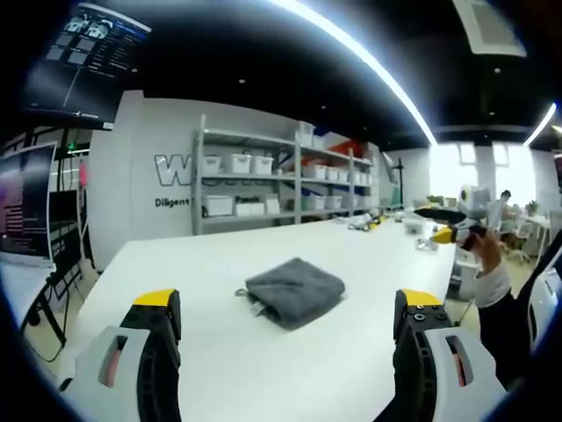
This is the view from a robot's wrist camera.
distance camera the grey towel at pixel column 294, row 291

37.0 cm.

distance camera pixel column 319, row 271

45.4 cm.

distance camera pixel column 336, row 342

25.7 cm.

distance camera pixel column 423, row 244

70.4 cm.

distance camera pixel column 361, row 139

505.3 cm.

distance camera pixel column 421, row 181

504.3 cm.

